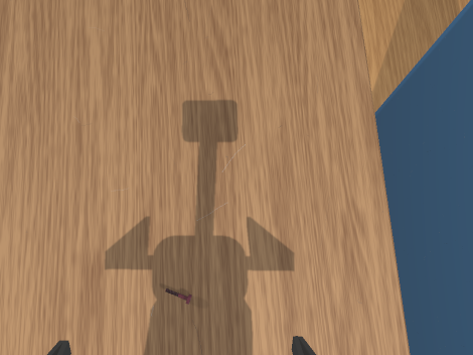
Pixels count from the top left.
camera-to-bolt at pixel <179, 296> distance (mm): 393
forward gap from the fingertips along the gripper's axis to point <268, 95> (mm): 333
gripper centering move for point <268, 95> (mm): right by 82, then up by 24
point <110, 38> side relative to gripper (left/right): left
Image-frame vertical shift to point the gripper at point <110, 38>: up
